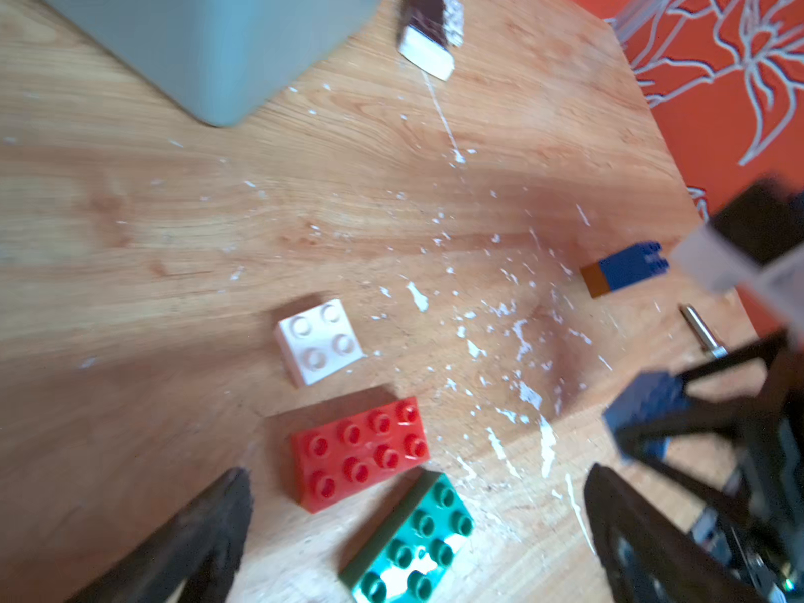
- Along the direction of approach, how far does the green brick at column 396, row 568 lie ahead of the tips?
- 0.022 meters
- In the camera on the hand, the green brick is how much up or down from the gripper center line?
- down by 0.088 meters
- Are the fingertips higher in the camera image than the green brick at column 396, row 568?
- yes
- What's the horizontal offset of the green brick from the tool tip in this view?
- left by 0.008 meters
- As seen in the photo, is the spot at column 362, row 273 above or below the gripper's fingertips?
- above
